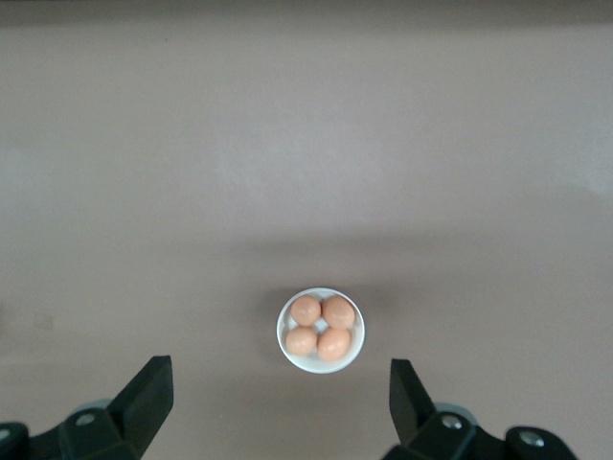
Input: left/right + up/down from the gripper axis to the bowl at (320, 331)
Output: 1.2 in to the right, then 5.0 in down
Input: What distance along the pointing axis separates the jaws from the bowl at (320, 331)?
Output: 14.1 in
